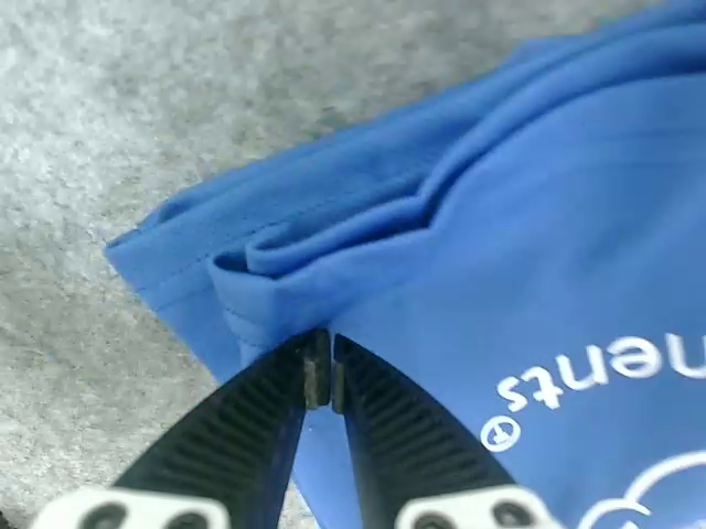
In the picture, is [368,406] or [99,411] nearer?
[368,406]

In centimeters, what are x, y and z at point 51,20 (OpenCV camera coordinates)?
(-7.2, -5.7, 11.4)

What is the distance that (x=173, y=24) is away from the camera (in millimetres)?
114

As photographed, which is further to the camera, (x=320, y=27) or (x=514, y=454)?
(x=514, y=454)

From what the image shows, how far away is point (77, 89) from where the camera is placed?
123 millimetres

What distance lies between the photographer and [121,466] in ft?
0.651

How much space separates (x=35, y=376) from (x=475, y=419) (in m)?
0.151

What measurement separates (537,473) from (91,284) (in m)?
0.149

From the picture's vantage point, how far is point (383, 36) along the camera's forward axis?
113 millimetres

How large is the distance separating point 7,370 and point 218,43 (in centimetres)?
14.0

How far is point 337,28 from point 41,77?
2.90 inches

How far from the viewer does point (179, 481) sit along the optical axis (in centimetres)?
8.0

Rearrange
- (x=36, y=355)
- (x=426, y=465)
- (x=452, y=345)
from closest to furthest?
1. (x=426, y=465)
2. (x=452, y=345)
3. (x=36, y=355)

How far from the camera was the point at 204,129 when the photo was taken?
12.7 centimetres

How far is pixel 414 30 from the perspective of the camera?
11.2 cm

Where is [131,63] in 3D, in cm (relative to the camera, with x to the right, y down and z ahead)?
(-5.5, -4.8, 11.9)

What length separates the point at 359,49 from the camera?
4.53 inches
